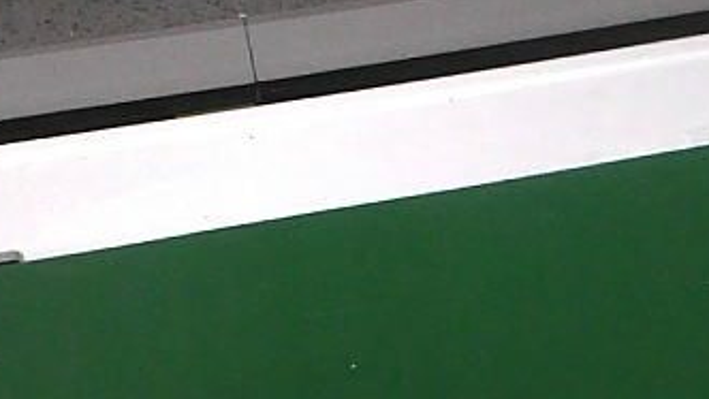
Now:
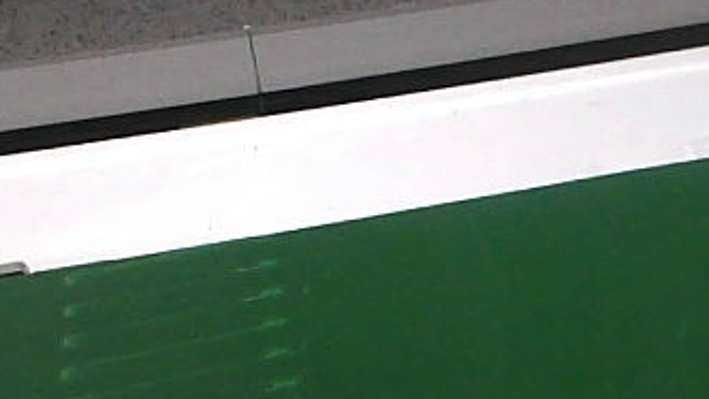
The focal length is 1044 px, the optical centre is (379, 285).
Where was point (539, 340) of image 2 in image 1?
[535, 328]
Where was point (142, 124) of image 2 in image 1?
[137, 114]
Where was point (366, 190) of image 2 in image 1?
[362, 179]
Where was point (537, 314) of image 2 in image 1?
[533, 302]
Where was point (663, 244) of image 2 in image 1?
[659, 232]
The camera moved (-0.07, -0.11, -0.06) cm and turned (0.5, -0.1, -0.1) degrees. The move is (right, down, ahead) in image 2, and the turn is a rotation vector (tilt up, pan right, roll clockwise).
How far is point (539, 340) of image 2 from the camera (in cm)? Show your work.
Match in image 1: (535, 328)
Lens distortion: small
With the camera's turn undone = (535, 328) rotated by (-0.5, 0.1, 0.1) degrees = (537, 337)
Parallax in y = 337 - 340 = -3 px, too small to triangulate
Estimated depth ~ 36.4 cm
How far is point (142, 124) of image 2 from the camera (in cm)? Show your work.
Match in image 1: (137, 114)
Lens distortion: small
With the camera's turn undone = (137, 114) rotated by (-0.5, 0.1, 0.1) degrees = (140, 123)
Parallax in x = 140 - 142 = -2 px, too small to triangulate
Estimated depth ~ 57.5 cm
